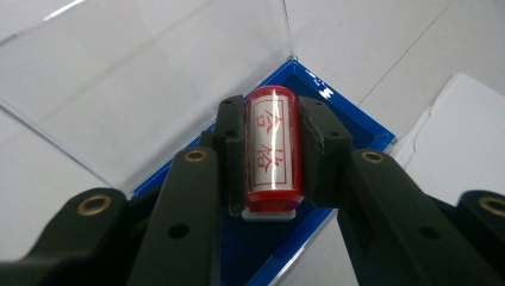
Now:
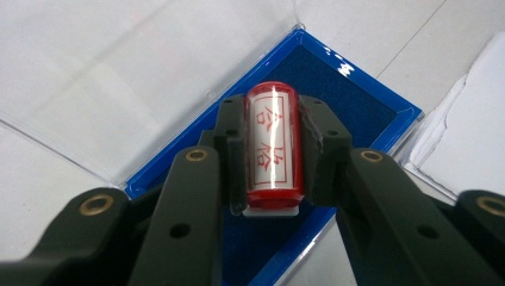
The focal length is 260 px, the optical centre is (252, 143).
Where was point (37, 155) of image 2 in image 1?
[41, 163]
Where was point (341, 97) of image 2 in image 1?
hidden
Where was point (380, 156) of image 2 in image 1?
on the gripper
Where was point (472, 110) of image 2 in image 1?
[436, 137]
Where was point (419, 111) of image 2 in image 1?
[393, 136]
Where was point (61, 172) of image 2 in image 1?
[65, 179]
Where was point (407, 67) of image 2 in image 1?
[384, 97]
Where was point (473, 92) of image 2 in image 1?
[437, 121]
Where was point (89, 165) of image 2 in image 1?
[94, 173]
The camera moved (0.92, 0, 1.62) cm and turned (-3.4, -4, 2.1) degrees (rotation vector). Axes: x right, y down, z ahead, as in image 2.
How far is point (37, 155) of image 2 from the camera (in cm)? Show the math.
Match in image 1: (41, 163)
Lens distortion: small
Without the rotation = (41, 163) rotated by (3.4, 4, -2.1) degrees = (71, 154)
Shift in x = 71 - 37 = 34 px
Pixels from centre = 71 - 252 = -181 px
Depth = (focal length * move right - pixels from centre * move ahead) / shift = (260 * 0.92 - (-181) * 1.62) / 34 = (239.2 - (-293.22)) / 34 = 532.42 / 34 = 15.7 cm
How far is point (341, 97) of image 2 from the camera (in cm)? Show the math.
Match in image 1: hidden, so can't triangulate
Estimated depth ~ 13.8 cm
